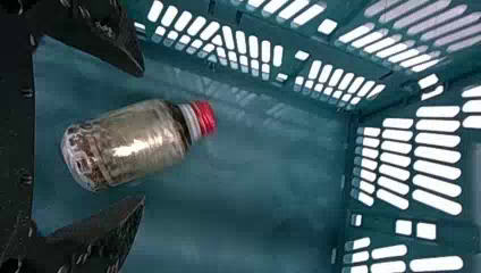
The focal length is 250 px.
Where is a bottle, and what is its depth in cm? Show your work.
Position in the image: (128, 142)
Edges: (66, 164), (214, 114)
Apparent size = √((214 − 66)² + (164 − 114)²) = 156 px
Actual size ≈ 14.0 cm
Depth = focal length × actual size / apparent size = 250 × 14.0 / 156 = 22.4 cm
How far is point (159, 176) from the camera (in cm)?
28.2
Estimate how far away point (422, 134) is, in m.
0.24
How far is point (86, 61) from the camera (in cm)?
28.6
